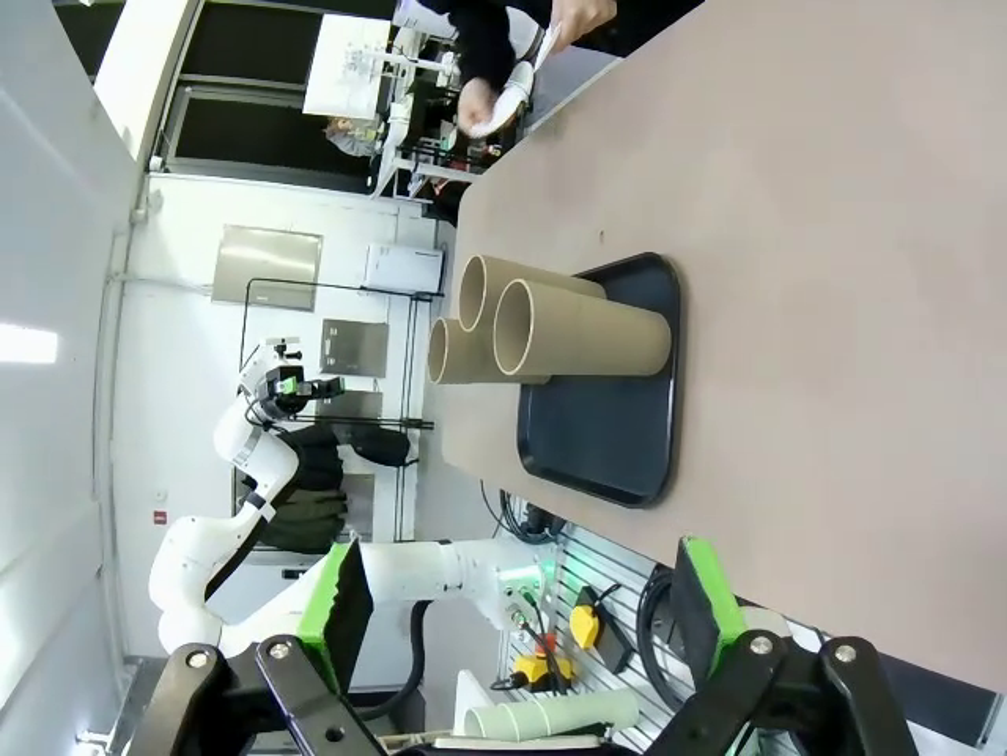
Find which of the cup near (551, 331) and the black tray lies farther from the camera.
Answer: The black tray
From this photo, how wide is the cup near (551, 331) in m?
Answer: Around 0.071 m
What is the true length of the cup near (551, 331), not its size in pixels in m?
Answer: Around 0.172 m
